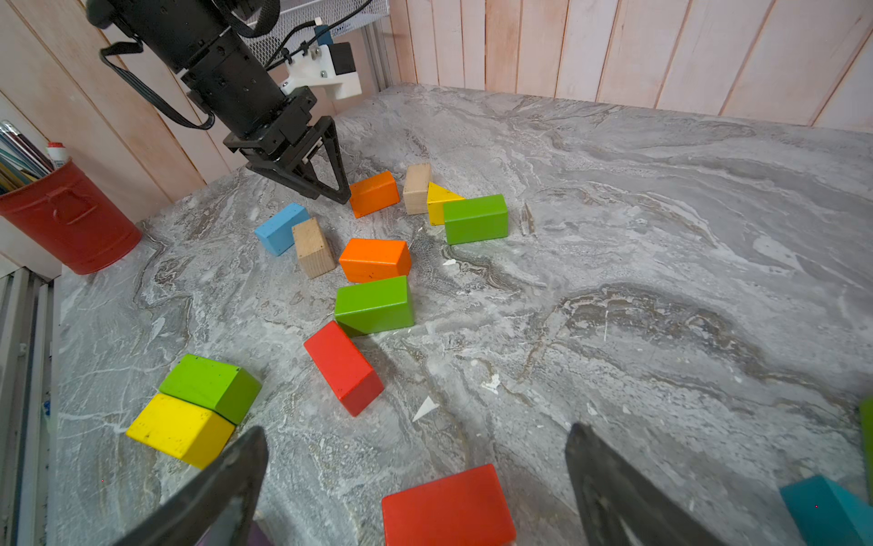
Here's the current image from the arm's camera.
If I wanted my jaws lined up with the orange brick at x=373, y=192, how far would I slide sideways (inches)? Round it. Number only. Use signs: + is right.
-2
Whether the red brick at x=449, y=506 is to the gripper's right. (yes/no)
Yes
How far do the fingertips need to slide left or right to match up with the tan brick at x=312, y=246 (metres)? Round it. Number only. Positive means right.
-0.11
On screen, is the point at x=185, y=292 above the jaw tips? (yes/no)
Yes
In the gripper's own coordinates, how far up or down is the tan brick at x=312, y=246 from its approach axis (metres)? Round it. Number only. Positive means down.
0.03
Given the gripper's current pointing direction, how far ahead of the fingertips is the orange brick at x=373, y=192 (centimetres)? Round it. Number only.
30
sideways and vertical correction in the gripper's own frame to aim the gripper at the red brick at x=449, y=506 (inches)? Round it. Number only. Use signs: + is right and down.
[1, 3]
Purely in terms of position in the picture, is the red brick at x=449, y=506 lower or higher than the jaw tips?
Lower
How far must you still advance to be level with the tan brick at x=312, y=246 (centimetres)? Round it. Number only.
22
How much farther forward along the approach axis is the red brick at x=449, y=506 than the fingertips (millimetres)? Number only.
21
